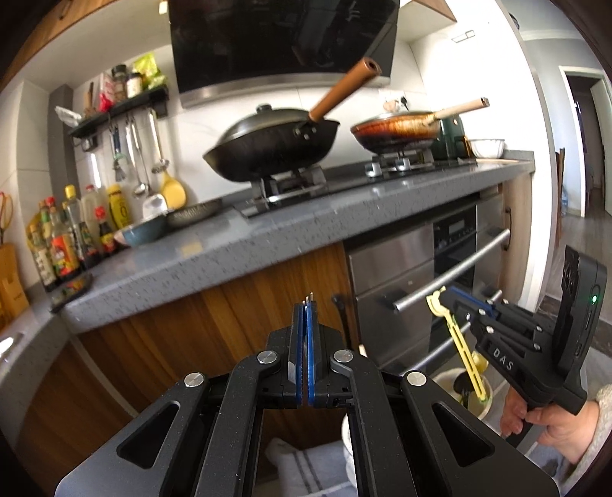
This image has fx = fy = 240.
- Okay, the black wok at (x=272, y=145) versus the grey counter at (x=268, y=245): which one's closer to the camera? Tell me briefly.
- The grey counter, I think.
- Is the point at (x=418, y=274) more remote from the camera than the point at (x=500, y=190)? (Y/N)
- N
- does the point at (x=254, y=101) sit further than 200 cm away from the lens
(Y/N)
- N
